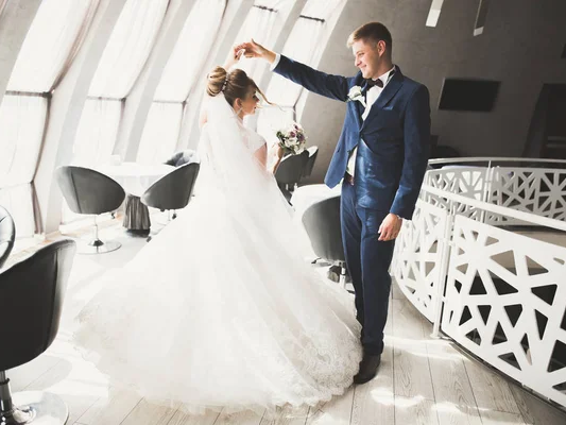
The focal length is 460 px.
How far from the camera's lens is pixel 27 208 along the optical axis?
17.1ft

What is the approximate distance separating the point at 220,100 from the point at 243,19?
5868 millimetres

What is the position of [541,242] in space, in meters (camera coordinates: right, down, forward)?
(1.42, 0.17, 2.53)

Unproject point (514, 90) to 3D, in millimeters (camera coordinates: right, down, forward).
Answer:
(4999, -2626, 9943)

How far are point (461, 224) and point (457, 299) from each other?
51cm

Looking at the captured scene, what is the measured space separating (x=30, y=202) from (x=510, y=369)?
16.5 feet

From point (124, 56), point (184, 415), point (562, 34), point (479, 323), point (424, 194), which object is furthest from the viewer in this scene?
point (562, 34)

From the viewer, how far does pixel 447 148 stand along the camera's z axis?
33.9ft

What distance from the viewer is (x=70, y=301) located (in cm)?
364

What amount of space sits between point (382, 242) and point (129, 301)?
1.46m

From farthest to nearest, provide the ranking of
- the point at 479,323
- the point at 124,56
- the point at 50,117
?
the point at 124,56
the point at 50,117
the point at 479,323

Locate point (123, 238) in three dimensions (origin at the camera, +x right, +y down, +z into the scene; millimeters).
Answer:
(-1876, 306, 5396)

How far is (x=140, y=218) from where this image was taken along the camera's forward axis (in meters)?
5.60

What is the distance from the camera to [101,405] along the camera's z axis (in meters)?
2.41

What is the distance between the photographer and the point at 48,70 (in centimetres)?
489

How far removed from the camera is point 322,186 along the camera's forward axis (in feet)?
15.6

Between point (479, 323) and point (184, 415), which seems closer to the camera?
point (184, 415)

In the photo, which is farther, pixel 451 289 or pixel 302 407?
pixel 451 289

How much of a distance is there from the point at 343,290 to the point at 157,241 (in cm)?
130

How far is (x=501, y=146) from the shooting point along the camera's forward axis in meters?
10.3

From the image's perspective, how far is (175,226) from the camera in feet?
8.92

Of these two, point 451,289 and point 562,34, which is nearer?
point 451,289

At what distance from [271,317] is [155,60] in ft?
16.4
